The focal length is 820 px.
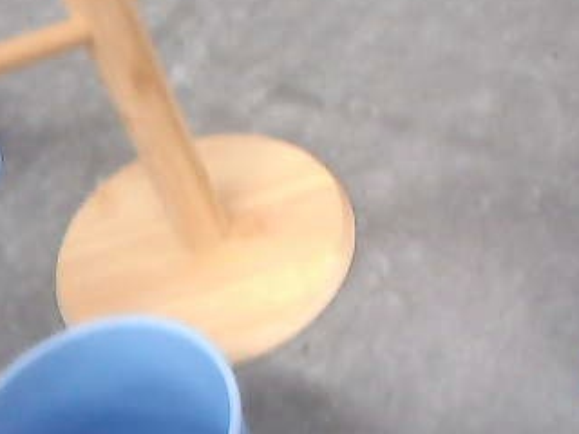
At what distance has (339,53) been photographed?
20.68 inches

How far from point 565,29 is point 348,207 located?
0.638 feet

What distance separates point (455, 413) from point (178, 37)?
1.106 feet

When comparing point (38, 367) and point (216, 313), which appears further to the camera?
point (216, 313)

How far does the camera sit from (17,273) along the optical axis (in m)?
0.451

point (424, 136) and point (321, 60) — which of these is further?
point (321, 60)

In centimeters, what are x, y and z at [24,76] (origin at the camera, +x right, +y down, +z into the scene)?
(-16.7, -8.8, 57.1)

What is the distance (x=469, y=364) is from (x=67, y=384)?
0.168 meters

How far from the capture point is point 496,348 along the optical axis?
13.95 inches

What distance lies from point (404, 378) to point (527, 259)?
0.088 meters

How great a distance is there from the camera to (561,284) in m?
0.370

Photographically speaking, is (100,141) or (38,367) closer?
(38,367)

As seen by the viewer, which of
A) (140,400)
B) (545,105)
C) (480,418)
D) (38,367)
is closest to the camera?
(38,367)

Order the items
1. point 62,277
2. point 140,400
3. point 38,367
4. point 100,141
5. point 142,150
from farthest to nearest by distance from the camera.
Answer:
point 100,141, point 62,277, point 142,150, point 140,400, point 38,367

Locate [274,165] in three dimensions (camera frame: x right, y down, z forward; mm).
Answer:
(-8, -27, 443)

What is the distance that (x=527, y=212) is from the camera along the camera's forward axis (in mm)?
405

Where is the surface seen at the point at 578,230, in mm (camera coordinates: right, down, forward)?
(142, 6, 390)

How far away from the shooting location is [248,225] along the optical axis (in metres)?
0.416

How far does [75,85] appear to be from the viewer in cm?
55.4

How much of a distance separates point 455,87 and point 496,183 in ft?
0.273

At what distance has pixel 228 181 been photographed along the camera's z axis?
0.440 metres

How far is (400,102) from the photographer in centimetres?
48.2

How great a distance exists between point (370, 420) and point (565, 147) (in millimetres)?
191
